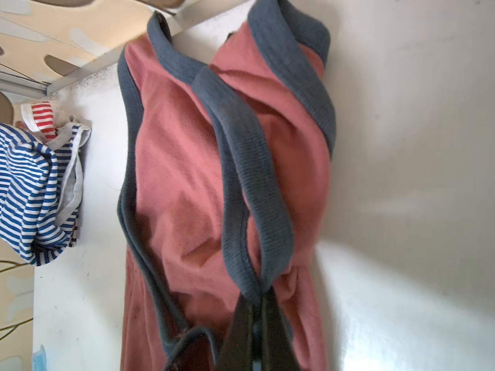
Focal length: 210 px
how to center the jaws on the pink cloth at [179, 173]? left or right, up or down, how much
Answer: left 0.053 m, up 0.024 m
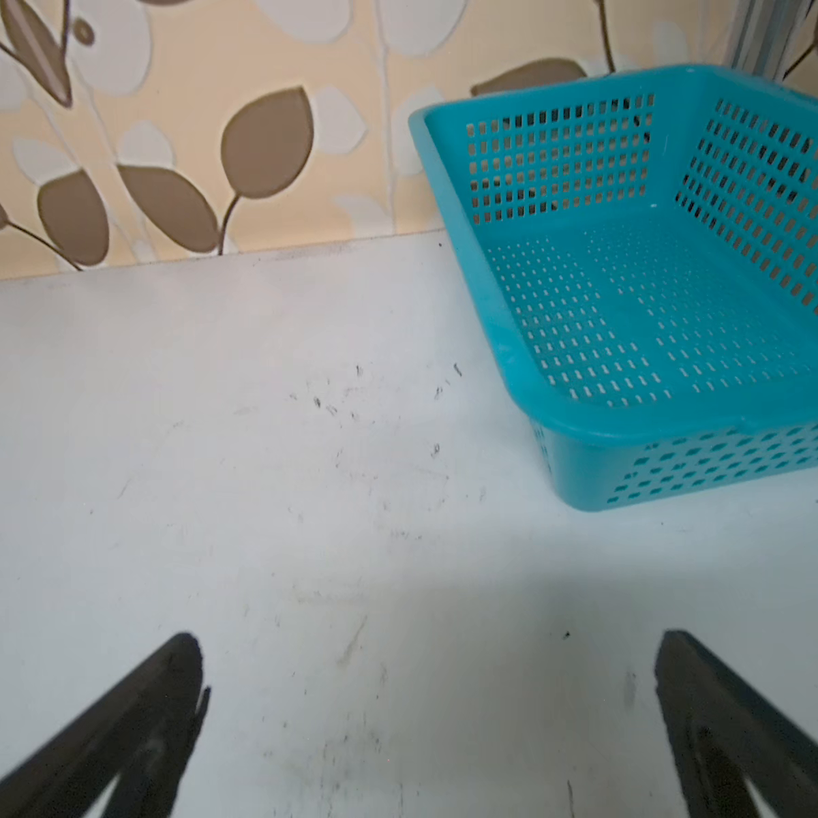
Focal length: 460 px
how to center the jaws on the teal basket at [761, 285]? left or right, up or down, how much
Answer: right 0.247 m, up 0.007 m
